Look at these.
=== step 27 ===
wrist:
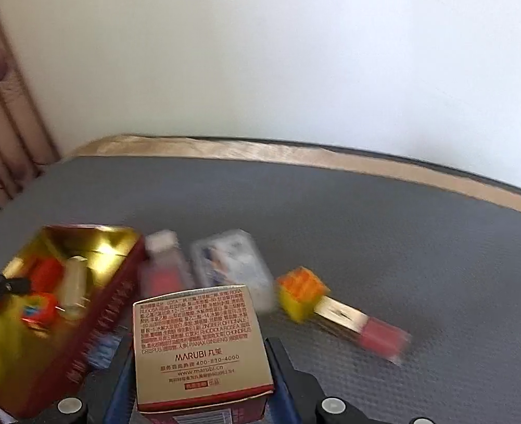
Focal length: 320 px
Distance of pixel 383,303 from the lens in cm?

Pixel 383,303 appears at a camera distance of 29.1 cm.

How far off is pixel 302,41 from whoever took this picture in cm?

Along the camera's viewing axis, pixel 302,41 is 45.2 cm out.

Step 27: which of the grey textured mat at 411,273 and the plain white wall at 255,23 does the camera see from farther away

Comparing the grey textured mat at 411,273 with the plain white wall at 255,23, the object at greater depth is the plain white wall.

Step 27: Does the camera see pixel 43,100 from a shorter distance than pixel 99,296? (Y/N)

N

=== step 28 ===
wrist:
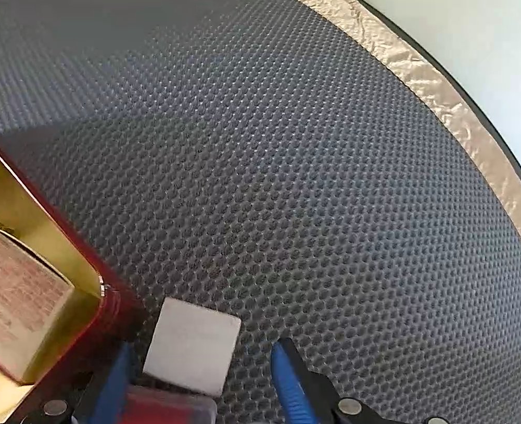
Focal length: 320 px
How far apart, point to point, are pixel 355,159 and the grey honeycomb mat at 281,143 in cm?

The real-world distance between pixel 355,159 and the grey honeycomb mat at 281,143 is approximately 4.4 cm.

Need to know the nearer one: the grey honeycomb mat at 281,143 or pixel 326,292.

Of the grey honeycomb mat at 281,143 and pixel 326,292, nearest the camera position is pixel 326,292.

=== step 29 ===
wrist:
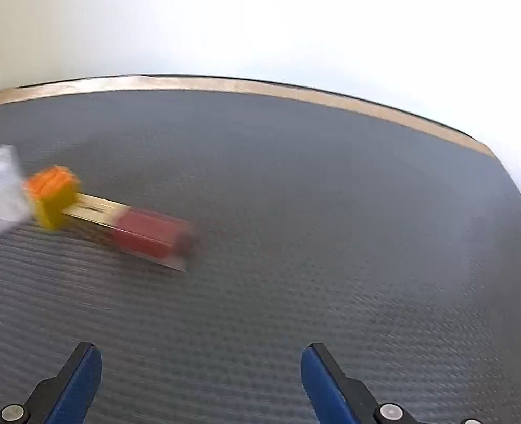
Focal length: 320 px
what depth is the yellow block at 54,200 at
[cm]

The camera's distance to the yellow block at 54,200 comes out to 18.3 cm.

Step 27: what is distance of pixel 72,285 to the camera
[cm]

Pixel 72,285 has a depth from the camera of 31.0 cm.

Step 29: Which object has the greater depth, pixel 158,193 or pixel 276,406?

Of pixel 158,193 and pixel 276,406, the one sitting further away is pixel 158,193.

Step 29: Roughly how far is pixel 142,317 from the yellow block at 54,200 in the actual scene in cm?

Straight-line distance, pixel 142,317 to the yellow block at 54,200: 10.6 cm.

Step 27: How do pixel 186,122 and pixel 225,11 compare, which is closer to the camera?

Comparing pixel 186,122 with pixel 225,11, the nearer to the camera is pixel 225,11.

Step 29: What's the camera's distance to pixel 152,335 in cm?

The depth of pixel 152,335 is 14.3 cm.

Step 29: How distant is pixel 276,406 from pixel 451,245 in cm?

The 3D distance between pixel 451,245 and pixel 276,406 comes to 18.9 cm.

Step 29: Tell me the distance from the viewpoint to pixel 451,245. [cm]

The depth of pixel 451,245 is 22.6 cm.

